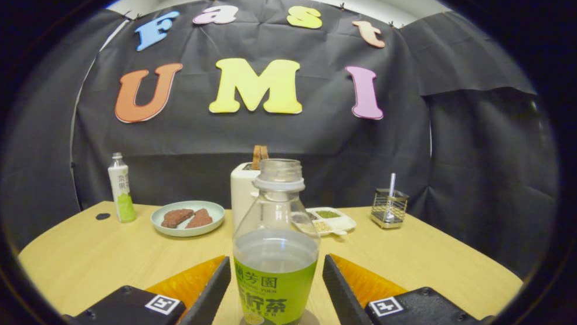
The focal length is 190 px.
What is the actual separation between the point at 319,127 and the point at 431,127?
26.83 inches

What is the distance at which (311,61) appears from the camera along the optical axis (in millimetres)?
713

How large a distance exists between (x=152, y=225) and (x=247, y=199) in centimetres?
30.6

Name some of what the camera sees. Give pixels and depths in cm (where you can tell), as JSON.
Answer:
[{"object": "wooden table", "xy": [89, 257]}, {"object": "bottle", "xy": [276, 252], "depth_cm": 10.4}, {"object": "divided white tray", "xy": [332, 219], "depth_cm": 47.2}, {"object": "white container", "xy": [243, 196], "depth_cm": 34.0}, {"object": "plate", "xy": [187, 218], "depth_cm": 43.0}, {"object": "wire-mesh holder", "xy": [389, 206]}]

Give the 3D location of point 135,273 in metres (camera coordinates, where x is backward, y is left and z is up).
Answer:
(-0.170, 0.249, -0.193)

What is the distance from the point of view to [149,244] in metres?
0.28

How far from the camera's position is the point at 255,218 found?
0.12 m

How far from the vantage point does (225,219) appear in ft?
1.56

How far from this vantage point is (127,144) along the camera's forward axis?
53.8 cm

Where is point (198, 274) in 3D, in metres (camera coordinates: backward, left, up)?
(-0.095, 0.061, -0.085)

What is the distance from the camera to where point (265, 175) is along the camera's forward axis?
12.5 cm

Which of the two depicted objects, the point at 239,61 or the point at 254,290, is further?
the point at 239,61

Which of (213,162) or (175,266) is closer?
(175,266)

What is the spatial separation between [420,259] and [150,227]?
64.2cm

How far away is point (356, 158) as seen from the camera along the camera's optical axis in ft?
2.40

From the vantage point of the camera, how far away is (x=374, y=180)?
0.75 metres

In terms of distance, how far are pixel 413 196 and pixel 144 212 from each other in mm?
1156

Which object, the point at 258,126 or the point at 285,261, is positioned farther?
the point at 258,126
